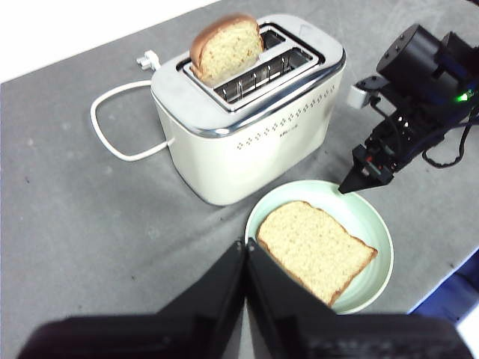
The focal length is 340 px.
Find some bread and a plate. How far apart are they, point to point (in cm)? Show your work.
Bread: at (310, 244), depth ≈ 47.4 cm
Plate: at (349, 209), depth ≈ 51.9 cm
Offset across the image ≈ 8.3 cm
Depth offset = 51.9 − 47.4 = 4.5 cm
Straight-line distance = √(offset across the image² + depth offset²) = √(8.3² + 4.5²) = 9.4 cm
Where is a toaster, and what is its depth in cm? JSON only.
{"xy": [236, 132], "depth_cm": 38.5}
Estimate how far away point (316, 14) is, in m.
0.84
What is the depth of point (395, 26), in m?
0.80
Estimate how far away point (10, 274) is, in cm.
48.1
